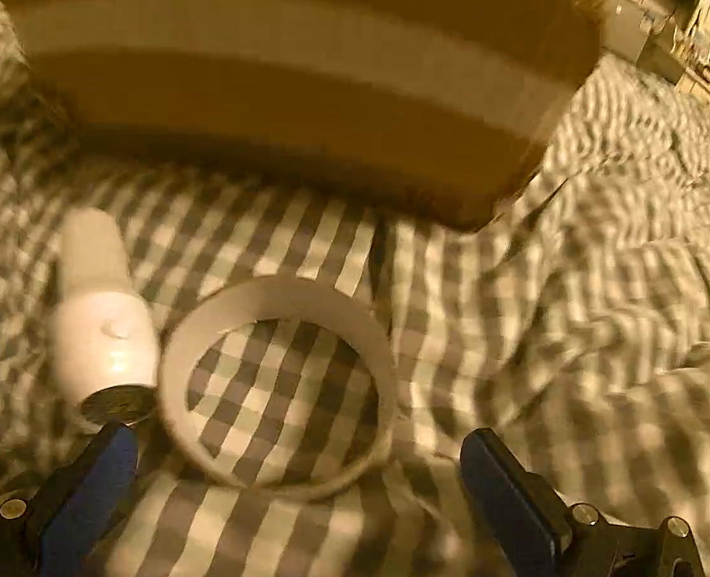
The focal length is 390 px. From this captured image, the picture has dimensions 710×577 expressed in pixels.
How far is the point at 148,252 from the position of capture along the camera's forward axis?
0.17 metres

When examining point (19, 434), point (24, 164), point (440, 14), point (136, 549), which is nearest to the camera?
point (136, 549)

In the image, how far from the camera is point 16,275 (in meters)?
0.15

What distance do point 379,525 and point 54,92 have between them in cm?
25.0

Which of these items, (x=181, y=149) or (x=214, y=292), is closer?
(x=214, y=292)

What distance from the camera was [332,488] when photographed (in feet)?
0.39

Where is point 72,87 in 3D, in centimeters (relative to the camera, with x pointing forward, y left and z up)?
(14.4, 14.0, 10.9)

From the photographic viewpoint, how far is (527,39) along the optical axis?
0.10 metres

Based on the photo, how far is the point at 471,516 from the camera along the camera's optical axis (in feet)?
0.34

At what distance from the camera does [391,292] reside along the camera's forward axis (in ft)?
0.54

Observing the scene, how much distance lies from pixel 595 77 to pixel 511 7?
1.099 ft

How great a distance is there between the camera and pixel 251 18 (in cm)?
11.5

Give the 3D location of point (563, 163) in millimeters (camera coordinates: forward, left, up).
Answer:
(253, -158, 93)

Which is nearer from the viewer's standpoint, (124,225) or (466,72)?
(466,72)

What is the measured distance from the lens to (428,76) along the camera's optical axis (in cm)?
12.8

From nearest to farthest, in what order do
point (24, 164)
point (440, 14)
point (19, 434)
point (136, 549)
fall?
point (136, 549)
point (440, 14)
point (19, 434)
point (24, 164)

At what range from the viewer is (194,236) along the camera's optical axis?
6.86 inches

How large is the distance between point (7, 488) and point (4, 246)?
5.22 inches

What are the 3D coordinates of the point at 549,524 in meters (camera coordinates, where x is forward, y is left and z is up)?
(0.065, -0.044, -0.048)

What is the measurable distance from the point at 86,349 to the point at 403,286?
4.91 inches

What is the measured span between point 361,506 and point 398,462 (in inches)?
0.93

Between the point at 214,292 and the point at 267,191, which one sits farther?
the point at 267,191

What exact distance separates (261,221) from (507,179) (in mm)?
118
